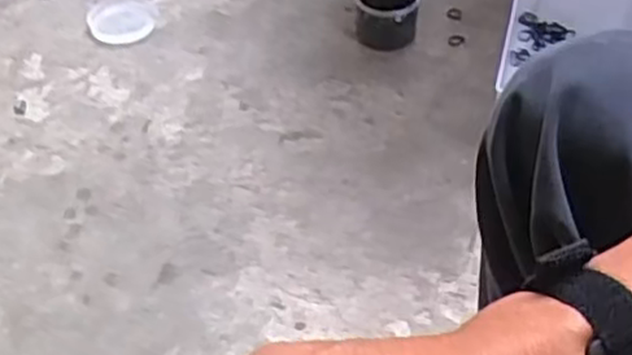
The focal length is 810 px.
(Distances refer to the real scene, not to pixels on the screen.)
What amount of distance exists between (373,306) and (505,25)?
0.497m

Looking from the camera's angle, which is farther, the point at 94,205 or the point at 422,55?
the point at 422,55

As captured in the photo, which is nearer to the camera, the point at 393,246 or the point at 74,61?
the point at 393,246

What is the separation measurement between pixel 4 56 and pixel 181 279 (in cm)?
43.2

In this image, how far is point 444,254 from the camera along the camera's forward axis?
2.820ft

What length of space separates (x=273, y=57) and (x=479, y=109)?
0.919ft

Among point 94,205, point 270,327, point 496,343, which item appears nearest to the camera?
point 496,343

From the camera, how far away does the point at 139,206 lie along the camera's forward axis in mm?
926

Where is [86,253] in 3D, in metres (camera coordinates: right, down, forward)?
(-0.238, 0.081, 0.889)

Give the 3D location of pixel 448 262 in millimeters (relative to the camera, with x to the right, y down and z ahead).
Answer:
(141, 91, 852)

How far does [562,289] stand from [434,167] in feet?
2.177

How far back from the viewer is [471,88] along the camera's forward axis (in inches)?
40.54

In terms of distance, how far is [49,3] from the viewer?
1.173 metres

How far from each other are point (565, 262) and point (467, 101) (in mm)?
742

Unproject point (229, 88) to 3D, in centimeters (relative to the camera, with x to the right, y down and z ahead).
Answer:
(-10.5, -10.9, 104.2)

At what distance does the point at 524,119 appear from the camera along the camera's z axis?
367 millimetres

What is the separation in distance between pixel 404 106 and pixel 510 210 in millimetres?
645

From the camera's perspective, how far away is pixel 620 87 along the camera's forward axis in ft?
1.144

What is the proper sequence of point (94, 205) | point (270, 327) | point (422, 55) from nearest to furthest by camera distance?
point (270, 327), point (94, 205), point (422, 55)

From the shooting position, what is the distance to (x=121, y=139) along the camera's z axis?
0.991 metres

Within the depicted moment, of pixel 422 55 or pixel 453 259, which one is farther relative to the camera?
pixel 422 55

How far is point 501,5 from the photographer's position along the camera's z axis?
114.3 cm

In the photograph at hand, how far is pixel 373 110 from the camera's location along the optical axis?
1.012m
